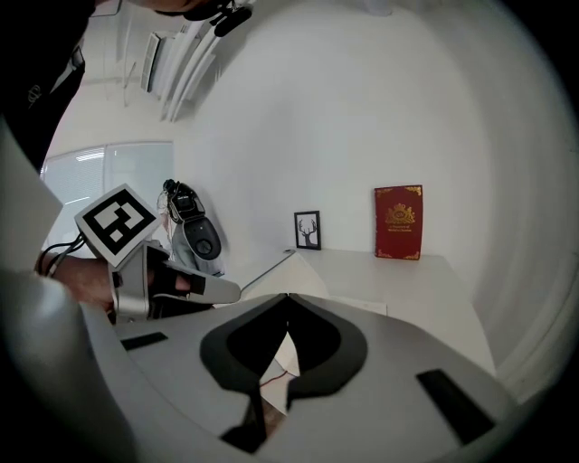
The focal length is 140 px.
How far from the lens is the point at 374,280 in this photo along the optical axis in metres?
0.360

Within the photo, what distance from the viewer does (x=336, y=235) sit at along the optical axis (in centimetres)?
63.5

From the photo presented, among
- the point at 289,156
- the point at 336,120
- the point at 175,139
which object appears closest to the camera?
the point at 336,120

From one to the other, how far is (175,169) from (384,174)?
249.9cm

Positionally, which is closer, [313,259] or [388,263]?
[388,263]

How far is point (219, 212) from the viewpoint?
1314 mm

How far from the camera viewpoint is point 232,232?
123.1 centimetres

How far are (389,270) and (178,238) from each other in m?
1.660

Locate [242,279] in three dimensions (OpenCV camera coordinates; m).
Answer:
(-0.196, 0.205, 0.508)

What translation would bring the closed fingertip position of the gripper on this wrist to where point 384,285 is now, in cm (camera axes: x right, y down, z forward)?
(27.3, 10.9, 22.0)

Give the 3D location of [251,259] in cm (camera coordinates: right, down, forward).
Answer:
(-34.2, 27.0, 112.5)

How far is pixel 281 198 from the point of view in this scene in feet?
2.580

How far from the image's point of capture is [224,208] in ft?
4.033

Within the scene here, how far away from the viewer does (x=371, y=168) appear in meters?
0.474

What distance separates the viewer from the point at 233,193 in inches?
42.66

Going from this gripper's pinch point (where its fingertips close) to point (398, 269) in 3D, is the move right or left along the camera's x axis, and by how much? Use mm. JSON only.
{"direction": "right", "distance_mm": 365}

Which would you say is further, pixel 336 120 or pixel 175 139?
pixel 175 139

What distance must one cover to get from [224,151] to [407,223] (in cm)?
138.5

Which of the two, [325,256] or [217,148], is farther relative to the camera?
[217,148]

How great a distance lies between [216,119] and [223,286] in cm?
165.9

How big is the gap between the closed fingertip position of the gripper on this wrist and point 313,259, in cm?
49.8

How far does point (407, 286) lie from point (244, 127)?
1.261m

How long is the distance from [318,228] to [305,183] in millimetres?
240

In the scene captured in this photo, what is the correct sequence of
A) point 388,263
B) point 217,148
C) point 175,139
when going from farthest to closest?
point 175,139
point 217,148
point 388,263

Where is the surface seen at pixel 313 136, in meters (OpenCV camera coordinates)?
(0.108, -0.446, 0.582)

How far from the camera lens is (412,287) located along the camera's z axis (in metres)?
0.282

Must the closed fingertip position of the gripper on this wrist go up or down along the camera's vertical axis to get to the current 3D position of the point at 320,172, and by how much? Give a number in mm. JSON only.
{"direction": "up", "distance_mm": 318}
